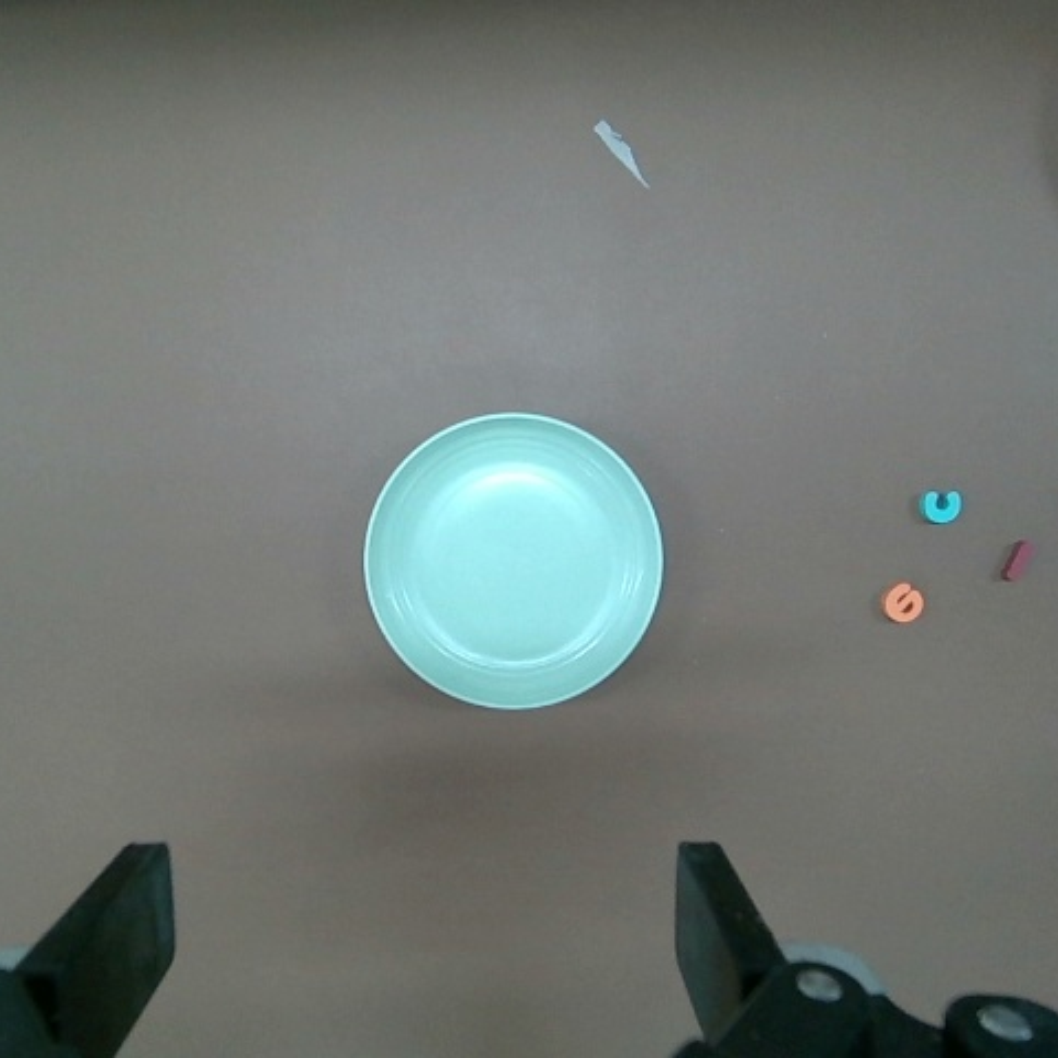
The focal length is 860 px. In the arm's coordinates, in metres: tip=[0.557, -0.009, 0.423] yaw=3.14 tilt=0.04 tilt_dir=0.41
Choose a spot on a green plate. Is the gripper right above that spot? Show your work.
Green plate: at (514, 560)
Spot straight below the gripper: (491, 564)
Gap right in the picture ≈ 0.016 m
Gap up in the picture ≈ 0.002 m
Picture right, in the arm's axes = (cos(yaw), sin(yaw)) = (cos(3.14), sin(3.14)) = (-1.000, 0.002)
Picture up, in the arm's axes = (-sin(yaw), cos(yaw)) = (-0.002, -1.000)
Move = gap right * picture right + gap up * picture up = 0.016 * (-1.000, 0.002) + 0.002 * (-0.002, -1.000) = (-0.016, -0.002) m
New position = tip + move = (0.557, -0.009) + (-0.016, -0.002) = (0.541, -0.011) m
Distance to move = sqrt((-0.016)^2 + (-0.002)^2) = 0.016 m
Lined up (within 0.02 m)? 0.016 < 0.02, so yes
